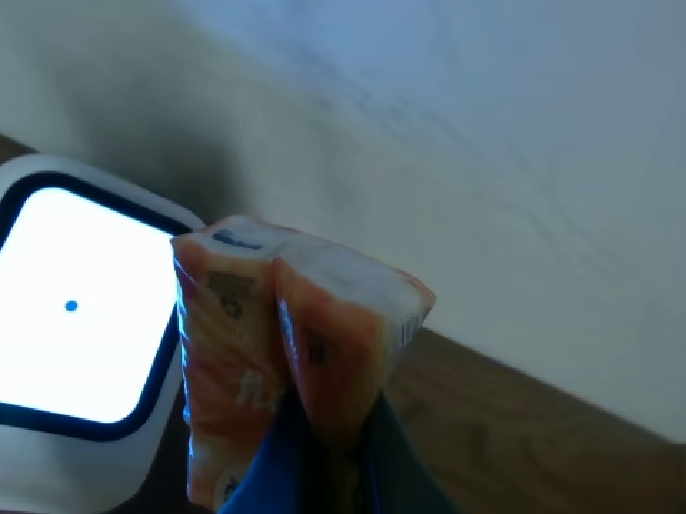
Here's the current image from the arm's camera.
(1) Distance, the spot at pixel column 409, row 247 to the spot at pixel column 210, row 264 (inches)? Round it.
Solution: 7 in
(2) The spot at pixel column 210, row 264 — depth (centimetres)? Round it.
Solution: 9 cm
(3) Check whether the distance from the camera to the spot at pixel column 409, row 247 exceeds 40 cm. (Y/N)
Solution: N
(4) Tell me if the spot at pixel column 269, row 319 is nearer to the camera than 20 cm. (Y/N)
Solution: Y
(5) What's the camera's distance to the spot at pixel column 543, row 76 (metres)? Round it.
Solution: 0.17 m
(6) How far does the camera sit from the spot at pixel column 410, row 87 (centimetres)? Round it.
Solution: 17 cm
